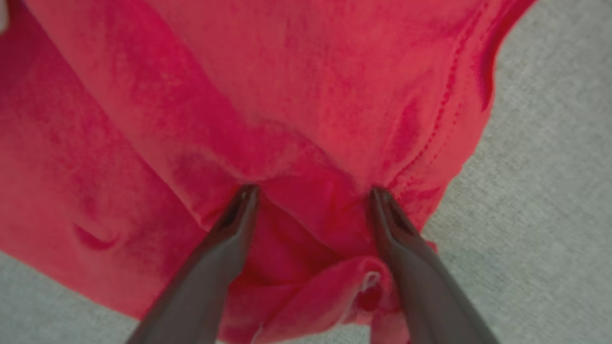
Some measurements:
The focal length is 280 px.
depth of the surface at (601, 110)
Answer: 8.8 cm
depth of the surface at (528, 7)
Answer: 7.7 cm
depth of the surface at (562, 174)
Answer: 9.4 cm
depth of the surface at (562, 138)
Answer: 9.0 cm
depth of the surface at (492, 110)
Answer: 8.6 cm
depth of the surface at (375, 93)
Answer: 8.3 cm
